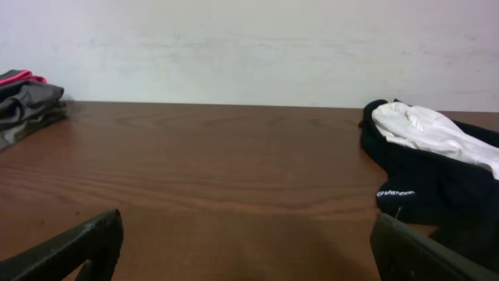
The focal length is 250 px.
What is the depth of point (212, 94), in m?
0.62
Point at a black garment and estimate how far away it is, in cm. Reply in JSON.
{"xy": [437, 188], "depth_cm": 32.6}
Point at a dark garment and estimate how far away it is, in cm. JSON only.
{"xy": [28, 97], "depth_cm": 48.4}
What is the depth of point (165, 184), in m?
0.37
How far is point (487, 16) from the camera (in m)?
0.48
